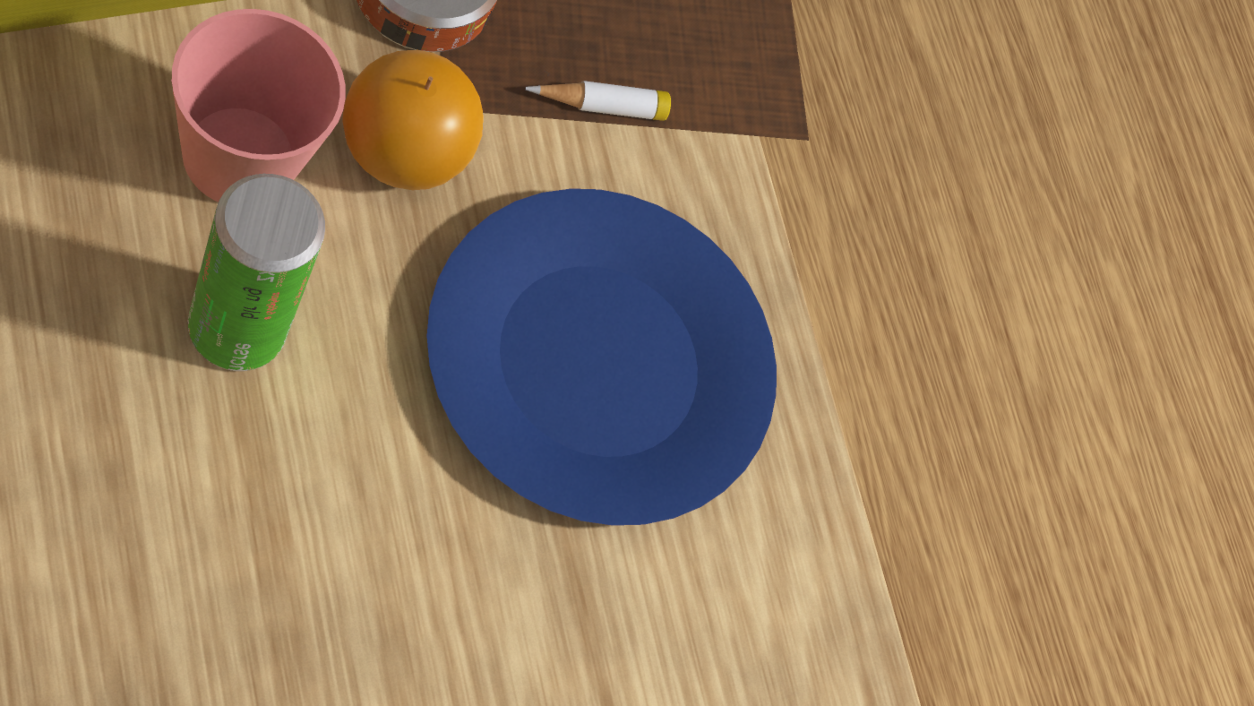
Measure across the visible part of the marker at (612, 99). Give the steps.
True size ≈ 8.8 cm
Edges: (525, 88), (670, 107)
Size in the image = sqrt((670 - 525)^2 + (107 - 88)^2) = 146 px
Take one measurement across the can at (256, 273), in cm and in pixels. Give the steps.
True size ≈ 5.1 cm
Edges: (205, 256), (304, 289)
Size in the image = sqrt((304 - 205)^2 + (289 - 256)^2) = 104 px
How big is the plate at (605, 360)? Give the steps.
True size ≈ 20.4 cm
Edges: (473, 228), (730, 485)
Size in the image = sqrt((730 - 473)^2 + (485 - 228)^2) = 363 px
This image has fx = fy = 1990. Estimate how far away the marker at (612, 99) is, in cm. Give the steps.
Depth = focal length * true size / size in the image = 1990 * 8.8 / 146 = 119.9 cm
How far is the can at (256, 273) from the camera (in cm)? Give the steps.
Depth = focal length * true size / size in the image = 1990 * 5.1 / 104 = 97.6 cm
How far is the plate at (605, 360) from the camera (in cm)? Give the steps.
Depth = focal length * true size / size in the image = 1990 * 20.4 / 363 = 111.8 cm
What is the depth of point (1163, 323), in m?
2.439
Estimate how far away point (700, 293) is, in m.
1.161
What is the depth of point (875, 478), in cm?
223.3
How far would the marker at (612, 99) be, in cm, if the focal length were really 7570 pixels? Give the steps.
Depth = focal length * true size / size in the image = 7570 * 8.8 / 146 = 456.3 cm
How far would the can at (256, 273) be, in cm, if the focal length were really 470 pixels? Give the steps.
Depth = focal length * true size / size in the image = 470 * 5.1 / 104 = 23.0 cm
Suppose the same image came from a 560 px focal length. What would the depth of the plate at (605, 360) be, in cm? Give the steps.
Depth = focal length * true size / size in the image = 560 * 20.4 / 363 = 31.5 cm
